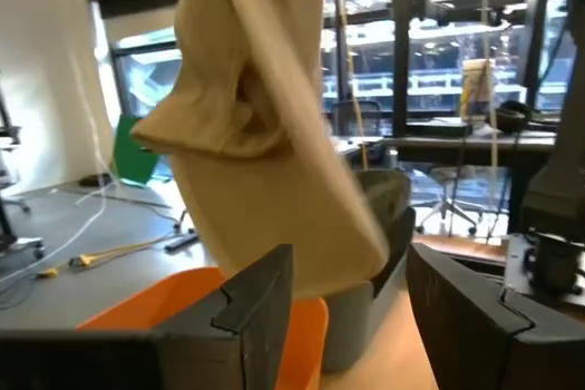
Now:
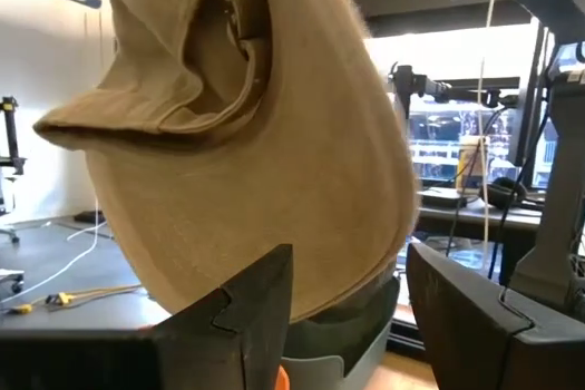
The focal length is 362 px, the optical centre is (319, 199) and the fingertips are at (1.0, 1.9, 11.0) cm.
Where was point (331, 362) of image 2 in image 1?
[362, 287]
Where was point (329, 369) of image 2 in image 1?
[361, 293]
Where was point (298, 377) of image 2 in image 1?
[336, 303]
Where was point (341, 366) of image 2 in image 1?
[371, 289]
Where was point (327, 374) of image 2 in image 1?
[359, 298]
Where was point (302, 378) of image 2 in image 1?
[339, 303]
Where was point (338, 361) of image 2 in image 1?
[367, 286]
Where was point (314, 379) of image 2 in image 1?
[349, 303]
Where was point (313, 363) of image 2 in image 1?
[347, 290]
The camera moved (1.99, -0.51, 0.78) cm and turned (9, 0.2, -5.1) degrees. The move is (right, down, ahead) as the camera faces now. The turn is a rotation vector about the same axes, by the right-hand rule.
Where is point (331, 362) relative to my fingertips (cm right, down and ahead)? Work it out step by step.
Same point in image 1: (362, 287)
Lens distortion: small
Without the rotation = (362, 287) rotated by (-9, -0.2, 5.1) degrees = (352, 354)
Disparity in x = 352 - 331 = 21 px
Pixels from centre = 352 - 319 = 33 px
Depth = (focal length * move right - pixels from centre * move ahead) / disparity = (362 * 1.99 - 33 * 0.78) / 21 = (720.38 - 25.74) / 21 = 694.64 / 21 = 33.1 cm
Right of the camera = (x - centre x) * depth / focal length = (331 - 319) * 33.1 / 362 = 1.1 cm
Down from the camera = (y - centre y) * depth / focal length = (362 - 199) * 33.1 / 362 = 14.9 cm
Offset = (right, down, depth) - fingertips = (1.1, 14.9, 33.1) - (1.0, 1.9, 11.0) = (0.1, 13.0, 22.1) cm
Is that point where the fingertips would close? no
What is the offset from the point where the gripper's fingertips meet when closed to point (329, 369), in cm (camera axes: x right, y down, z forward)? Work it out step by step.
Same point in image 1: (361, 293)
Lens distortion: small
Without the rotation = (361, 293) rotated by (-9, -0.2, 5.1) degrees = (350, 360)
Disparity in x = 350 - 329 = 21 px
Pixels from centre = 350 - 319 = 31 px
Depth = (focal length * move right - pixels from centre * move ahead) / disparity = (362 * 1.99 - 31 * 0.78) / 21 = (720.38 - 24.18) / 21 = 696.2 / 21 = 33.2 cm
Right of the camera = (x - centre x) * depth / focal length = (329 - 319) * 33.2 / 362 = 0.9 cm
Down from the camera = (y - centre y) * depth / focal length = (369 - 199) * 33.2 / 362 = 15.6 cm
Offset = (right, down, depth) - fingertips = (0.9, 15.6, 33.2) - (1.0, 1.9, 11.0) = (-0.1, 13.7, 22.2) cm
Is that point where the fingertips would close? no
